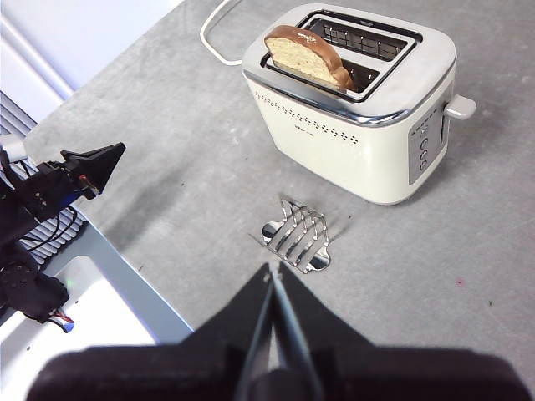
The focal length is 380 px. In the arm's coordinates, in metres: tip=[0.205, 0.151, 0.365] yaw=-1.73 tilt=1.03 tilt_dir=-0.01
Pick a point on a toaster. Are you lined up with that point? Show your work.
Toaster: pixel (351, 142)
Going straight down, the gripper lands: below the picture
Error right in the picture ≈ 0.040 m
Error up in the picture ≈ 0.251 m
Picture right, in the arm's axes = (cos(yaw), sin(yaw)) = (cos(-1.73), sin(-1.73)) = (-0.159, -0.987)
Picture up, in the arm's axes = (-sin(yaw), cos(yaw)) = (0.987, -0.159)
Move = error right · picture right + error up · picture up = 0.040 · (-0.159, -0.987) + 0.251 · (0.987, -0.159) = (0.241, -0.079) m
New position = tip + move = (0.205, 0.151) + (0.241, -0.079) = (0.446, 0.072) m
Distance to move = √(0.241² + (-0.079)²) = 0.254 m
Lined up (within 0.02 m)? 0.254 ≥ 0.02, so no
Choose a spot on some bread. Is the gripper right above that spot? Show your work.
Bread: pixel (302, 54)
Going straight down, the gripper lands: below the picture
Error right in the picture ≈ -0.001 m
Error up in the picture ≈ 0.321 m
Picture right, in the arm's axes = (cos(yaw), sin(yaw)) = (cos(-1.73), sin(-1.73)) = (-0.159, -0.987)
Picture up, in the arm's axes = (-sin(yaw), cos(yaw)) = (0.987, -0.159)
Move = error right · picture right + error up · picture up = -0.001 · (-0.159, -0.987) + 0.321 · (0.987, -0.159) = (0.317, -0.050) m
New position = tip + move = (0.205, 0.151) + (0.317, -0.050) = (0.522, 0.101) m
Distance to move = √(0.317² + (-0.050)²) = 0.321 m
Lined up (within 0.02 m)? 0.321 ≥ 0.02, so no
